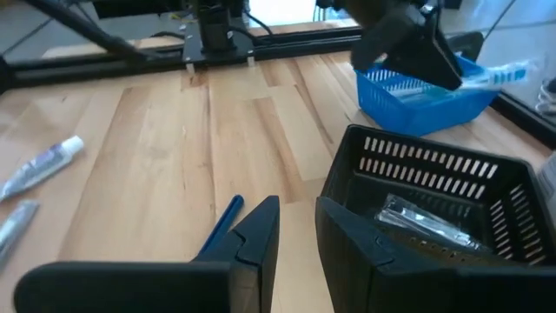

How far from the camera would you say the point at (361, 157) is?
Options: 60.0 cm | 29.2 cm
29.2 cm
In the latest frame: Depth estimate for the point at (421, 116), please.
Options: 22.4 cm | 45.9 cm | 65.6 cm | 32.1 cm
32.1 cm
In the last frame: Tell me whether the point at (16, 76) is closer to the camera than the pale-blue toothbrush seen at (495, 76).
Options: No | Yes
No
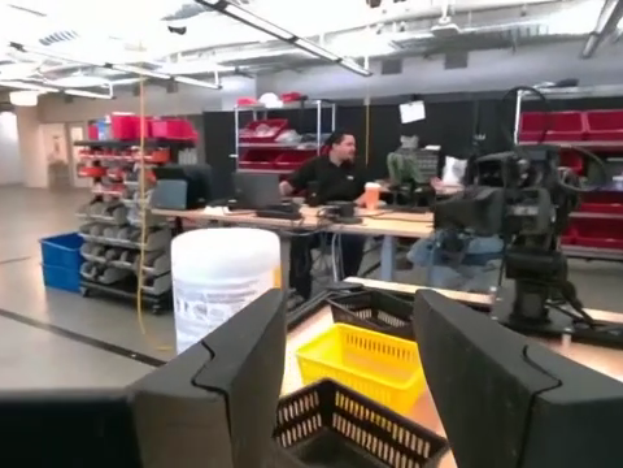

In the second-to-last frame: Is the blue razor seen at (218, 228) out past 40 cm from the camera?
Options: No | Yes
No
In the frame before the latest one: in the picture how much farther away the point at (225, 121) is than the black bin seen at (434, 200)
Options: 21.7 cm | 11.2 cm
11.2 cm
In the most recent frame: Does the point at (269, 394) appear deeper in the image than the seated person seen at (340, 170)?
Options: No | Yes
No
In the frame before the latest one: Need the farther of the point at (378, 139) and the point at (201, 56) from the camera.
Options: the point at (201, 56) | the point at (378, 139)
the point at (201, 56)
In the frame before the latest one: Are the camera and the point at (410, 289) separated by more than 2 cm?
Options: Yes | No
Yes
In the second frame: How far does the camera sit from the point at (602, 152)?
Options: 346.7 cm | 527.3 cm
346.7 cm
